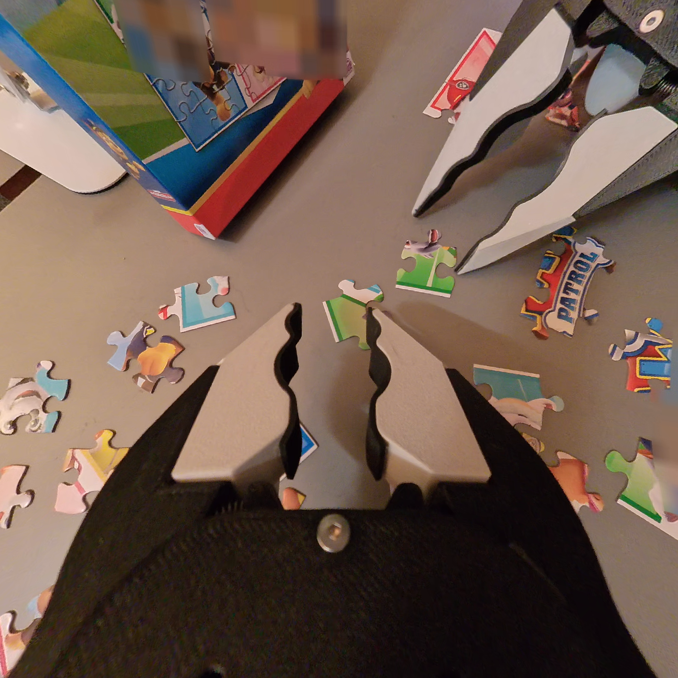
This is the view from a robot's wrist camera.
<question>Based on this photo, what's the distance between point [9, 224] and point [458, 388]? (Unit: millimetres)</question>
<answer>338 mm</answer>
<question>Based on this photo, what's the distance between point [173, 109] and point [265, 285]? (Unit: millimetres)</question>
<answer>102 mm</answer>
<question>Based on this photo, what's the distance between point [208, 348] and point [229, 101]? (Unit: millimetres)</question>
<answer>148 mm</answer>
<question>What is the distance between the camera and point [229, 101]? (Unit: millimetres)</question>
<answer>166 mm</answer>
